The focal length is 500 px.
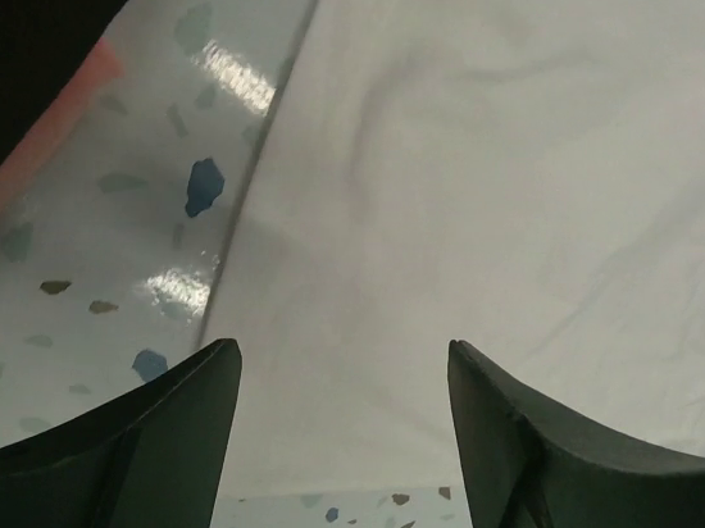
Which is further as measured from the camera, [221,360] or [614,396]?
[614,396]

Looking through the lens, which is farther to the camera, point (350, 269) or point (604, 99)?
point (604, 99)

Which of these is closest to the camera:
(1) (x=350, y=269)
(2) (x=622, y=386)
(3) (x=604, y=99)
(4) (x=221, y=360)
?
(4) (x=221, y=360)

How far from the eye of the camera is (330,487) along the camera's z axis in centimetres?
25.5

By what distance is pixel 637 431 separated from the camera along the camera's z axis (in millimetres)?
361

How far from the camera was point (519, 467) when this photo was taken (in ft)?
0.264

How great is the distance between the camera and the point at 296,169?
19.0cm

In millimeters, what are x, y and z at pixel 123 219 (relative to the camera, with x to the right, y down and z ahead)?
(-78, -15, 173)

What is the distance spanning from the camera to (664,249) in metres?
0.298

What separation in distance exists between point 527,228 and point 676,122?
0.356 ft

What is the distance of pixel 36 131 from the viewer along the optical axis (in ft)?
0.501

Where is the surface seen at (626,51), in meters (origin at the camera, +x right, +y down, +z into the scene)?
(0.132, -0.102, 0.234)

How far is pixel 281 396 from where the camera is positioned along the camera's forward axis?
223mm

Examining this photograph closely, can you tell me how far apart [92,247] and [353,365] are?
120 millimetres

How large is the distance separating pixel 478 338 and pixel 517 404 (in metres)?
0.171

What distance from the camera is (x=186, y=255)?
185 mm

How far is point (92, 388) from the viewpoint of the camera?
18.9 cm

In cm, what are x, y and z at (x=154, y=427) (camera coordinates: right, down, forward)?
(-3.5, 2.9, 8.8)

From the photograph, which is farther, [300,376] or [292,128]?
[300,376]

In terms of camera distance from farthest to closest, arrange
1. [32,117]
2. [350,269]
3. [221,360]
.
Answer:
1. [350,269]
2. [221,360]
3. [32,117]

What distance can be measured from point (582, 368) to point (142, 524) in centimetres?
28.6

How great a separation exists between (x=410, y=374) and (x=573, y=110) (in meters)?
0.150

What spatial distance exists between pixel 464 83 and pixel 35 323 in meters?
0.185
